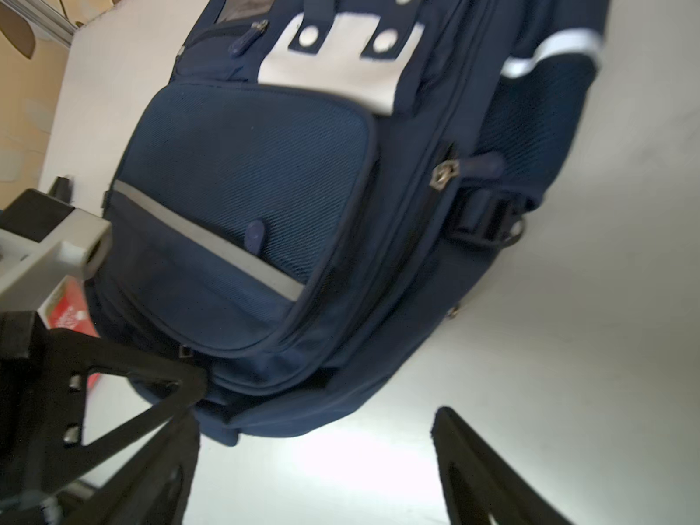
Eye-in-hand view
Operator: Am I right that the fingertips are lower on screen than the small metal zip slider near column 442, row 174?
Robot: Yes.
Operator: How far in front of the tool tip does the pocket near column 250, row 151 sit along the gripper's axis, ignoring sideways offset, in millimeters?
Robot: 135 mm.
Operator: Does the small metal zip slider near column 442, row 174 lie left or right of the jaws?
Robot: Right.
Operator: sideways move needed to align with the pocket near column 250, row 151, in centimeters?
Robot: Left: 3.9 cm.
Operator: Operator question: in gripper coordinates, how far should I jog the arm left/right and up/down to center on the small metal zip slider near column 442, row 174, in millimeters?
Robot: Right: 73 mm, up: 51 mm.
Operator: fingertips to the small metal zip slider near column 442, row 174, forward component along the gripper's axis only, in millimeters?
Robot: 103 mm.
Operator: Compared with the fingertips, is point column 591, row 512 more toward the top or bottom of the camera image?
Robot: Bottom.
